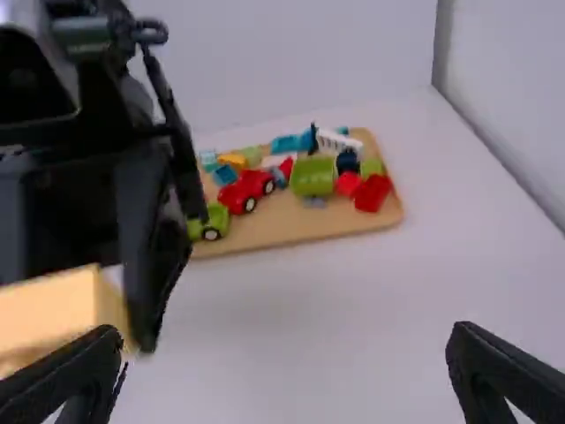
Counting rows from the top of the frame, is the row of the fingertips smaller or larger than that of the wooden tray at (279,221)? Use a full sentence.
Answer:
The row number is larger for the fingertips.
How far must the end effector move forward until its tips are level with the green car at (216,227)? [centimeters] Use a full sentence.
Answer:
Projected onto the approach axis, the distance from the fingertips to the green car at (216,227) comes to 37.9 cm.
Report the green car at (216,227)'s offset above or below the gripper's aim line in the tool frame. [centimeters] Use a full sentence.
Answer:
The up/down offset of the green car at (216,227) from the tool axis, in the tool frame, is 16.4 cm down.
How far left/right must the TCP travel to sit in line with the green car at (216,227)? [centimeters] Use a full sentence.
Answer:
The left-right offset of the green car at (216,227) with respect to the end effector is 10.0 cm left.
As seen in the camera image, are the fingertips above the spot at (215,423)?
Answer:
Yes.
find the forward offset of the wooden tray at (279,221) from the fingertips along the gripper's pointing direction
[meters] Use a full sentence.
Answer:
Looking down the gripper's axis, the fingertips are behind the wooden tray at (279,221) by 0.402 m.
